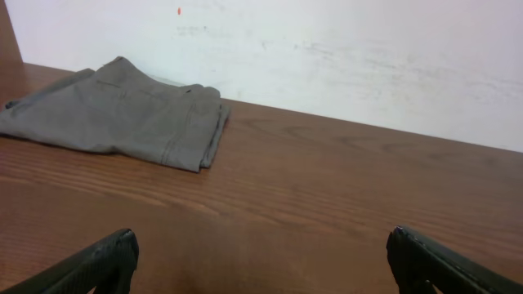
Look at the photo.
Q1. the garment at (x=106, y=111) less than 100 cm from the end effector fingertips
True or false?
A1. True

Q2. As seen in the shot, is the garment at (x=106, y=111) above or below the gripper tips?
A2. Above

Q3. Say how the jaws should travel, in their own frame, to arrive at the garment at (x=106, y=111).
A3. Left 25.1 cm, down 6.1 cm, forward 33.2 cm

